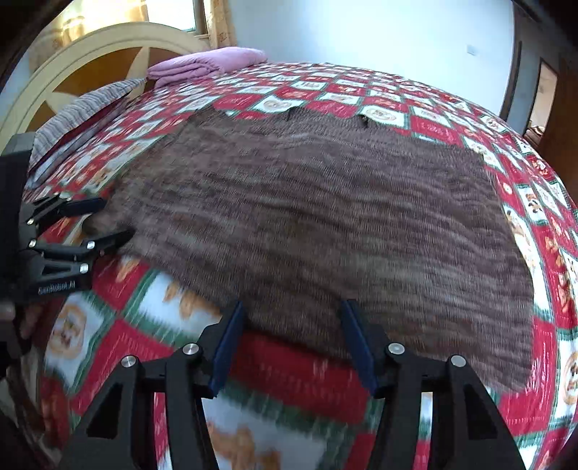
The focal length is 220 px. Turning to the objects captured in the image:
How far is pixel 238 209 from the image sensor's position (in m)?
0.16

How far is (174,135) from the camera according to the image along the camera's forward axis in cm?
24.3

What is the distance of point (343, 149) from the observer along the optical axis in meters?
0.20

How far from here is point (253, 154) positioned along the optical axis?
19.3 centimetres

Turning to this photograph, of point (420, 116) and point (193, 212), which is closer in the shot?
point (193, 212)

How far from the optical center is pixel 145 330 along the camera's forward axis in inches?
4.26

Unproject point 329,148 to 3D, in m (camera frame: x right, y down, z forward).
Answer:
(0.036, -0.096, 0.194)

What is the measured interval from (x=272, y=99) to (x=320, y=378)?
449 millimetres

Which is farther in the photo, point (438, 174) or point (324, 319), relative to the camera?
point (438, 174)

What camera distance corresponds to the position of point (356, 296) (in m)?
0.12

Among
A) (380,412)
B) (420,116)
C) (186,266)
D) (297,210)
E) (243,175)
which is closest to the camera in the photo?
(380,412)

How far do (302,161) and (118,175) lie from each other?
0.21 meters

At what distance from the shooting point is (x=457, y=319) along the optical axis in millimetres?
98

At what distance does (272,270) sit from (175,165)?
0.17 m

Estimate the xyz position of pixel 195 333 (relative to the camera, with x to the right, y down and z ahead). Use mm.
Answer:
(-53, 47, 110)

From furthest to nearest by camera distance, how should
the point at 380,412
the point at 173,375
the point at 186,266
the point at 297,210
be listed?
the point at 297,210 > the point at 186,266 > the point at 380,412 > the point at 173,375

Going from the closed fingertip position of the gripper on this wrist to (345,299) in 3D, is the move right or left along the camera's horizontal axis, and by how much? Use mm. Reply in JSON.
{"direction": "right", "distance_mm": 28}

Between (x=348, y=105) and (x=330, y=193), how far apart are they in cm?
29.2

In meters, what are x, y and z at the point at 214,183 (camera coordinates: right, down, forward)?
(-0.068, -0.058, 0.182)

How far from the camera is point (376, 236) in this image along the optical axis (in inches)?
5.42

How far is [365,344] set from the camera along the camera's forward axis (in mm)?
77

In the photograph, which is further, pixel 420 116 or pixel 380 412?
pixel 420 116

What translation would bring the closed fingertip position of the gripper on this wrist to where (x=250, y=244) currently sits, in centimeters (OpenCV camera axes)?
(-2.7, -4.0, 1.2)

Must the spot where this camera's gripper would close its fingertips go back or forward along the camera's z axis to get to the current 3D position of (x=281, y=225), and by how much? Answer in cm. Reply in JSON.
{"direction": "forward", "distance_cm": 2.0}

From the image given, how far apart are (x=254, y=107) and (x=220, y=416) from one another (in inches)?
16.82

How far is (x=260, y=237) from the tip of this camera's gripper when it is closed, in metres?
0.05

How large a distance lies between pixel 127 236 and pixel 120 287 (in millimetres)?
50
